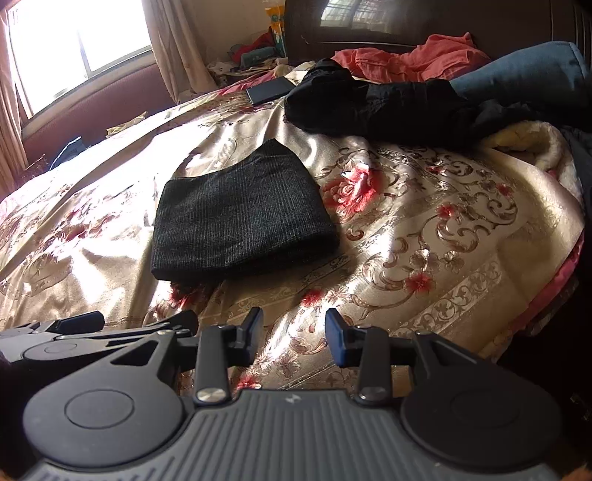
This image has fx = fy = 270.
Say how much deeper point (84, 169) sits than point (420, 119). A rough figure will do. Write numbers in words.
Three hundred eighty-five millimetres.
is point (497, 108) behind point (155, 63) depth-wise
No.
Does the camera see the pants at (241, 229) from a shorter distance than point (266, 30)? Answer "None" if you can't see it.
Yes.
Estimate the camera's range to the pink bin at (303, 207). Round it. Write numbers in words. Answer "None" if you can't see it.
None
